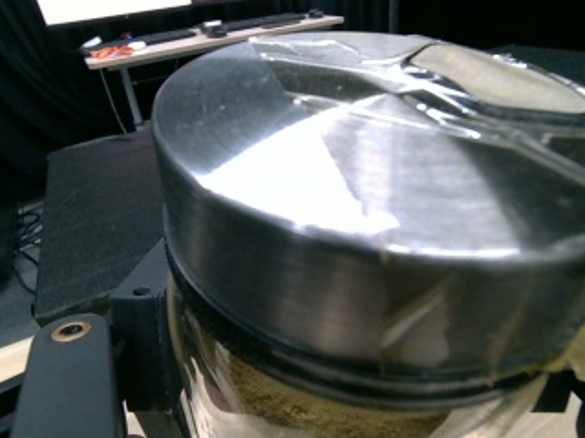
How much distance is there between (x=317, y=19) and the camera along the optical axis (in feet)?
5.579

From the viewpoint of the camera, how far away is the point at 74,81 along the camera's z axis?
5.875 feet

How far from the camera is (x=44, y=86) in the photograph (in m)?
1.727

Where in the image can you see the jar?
(403,238)

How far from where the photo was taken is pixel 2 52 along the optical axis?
1.600m

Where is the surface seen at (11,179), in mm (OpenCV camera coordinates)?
(-1325, -186, 1875)

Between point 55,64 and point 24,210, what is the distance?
731 mm

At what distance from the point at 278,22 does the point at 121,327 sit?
6.056 ft

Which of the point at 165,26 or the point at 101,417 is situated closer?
the point at 101,417

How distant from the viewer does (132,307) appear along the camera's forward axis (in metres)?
0.075

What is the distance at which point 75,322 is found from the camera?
0.239 ft

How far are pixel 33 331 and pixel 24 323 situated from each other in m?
0.063

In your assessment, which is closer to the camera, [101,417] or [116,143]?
[101,417]

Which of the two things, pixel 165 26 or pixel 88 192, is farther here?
pixel 165 26

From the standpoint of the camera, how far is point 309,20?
1688 millimetres

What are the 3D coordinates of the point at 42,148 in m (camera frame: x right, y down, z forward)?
(-1.183, -0.334, 1.883)

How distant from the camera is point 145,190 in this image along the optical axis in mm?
221

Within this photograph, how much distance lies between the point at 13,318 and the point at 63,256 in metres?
1.507
